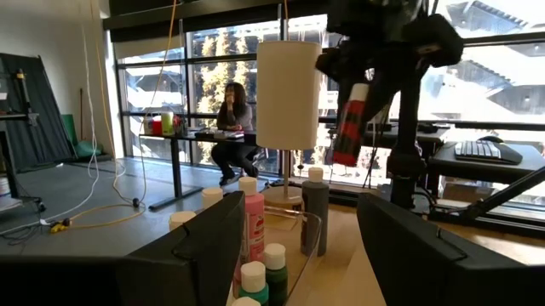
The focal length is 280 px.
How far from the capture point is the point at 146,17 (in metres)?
3.925

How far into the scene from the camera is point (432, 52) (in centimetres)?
29.0

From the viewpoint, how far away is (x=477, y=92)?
8.715 ft

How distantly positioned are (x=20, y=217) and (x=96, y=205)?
60.4 cm

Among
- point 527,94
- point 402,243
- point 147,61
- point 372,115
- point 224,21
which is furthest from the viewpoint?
point 147,61

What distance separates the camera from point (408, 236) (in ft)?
0.235

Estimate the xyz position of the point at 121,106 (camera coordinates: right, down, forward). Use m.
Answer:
(-2.553, -0.817, 4.548)

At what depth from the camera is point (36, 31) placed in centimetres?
373.5

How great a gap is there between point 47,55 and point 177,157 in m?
2.794

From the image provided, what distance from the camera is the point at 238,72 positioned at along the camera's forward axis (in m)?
3.649

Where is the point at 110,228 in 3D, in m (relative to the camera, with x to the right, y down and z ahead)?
(-1.427, 0.628, 2.367)

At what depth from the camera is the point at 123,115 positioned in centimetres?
457.2

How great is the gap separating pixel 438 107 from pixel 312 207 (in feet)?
9.466

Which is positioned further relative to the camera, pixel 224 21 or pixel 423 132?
pixel 224 21

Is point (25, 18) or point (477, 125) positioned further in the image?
point (25, 18)

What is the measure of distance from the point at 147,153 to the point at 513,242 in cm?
465.6

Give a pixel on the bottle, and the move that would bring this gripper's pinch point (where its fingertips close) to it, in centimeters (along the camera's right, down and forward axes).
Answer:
(350,127), offset (7.9, -5.2, 21.7)

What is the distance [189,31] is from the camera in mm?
3779
